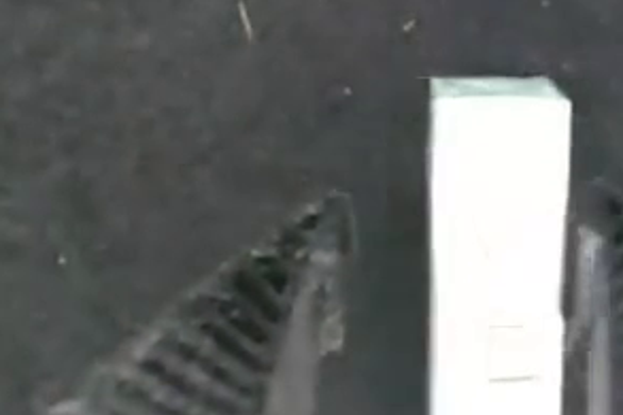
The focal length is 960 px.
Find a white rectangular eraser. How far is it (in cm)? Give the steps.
Pixel: (500, 128)
Edge pixels: (430, 311), (560, 311)
Size in the image = 560 - 430 = 130 px
Real size ≈ 1.6 cm
Distance = focal length × real size / size in the image = 960 × 1.6 / 130 = 11.8 cm
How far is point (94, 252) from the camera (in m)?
0.134
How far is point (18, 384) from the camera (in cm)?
13.8
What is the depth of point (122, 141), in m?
0.130
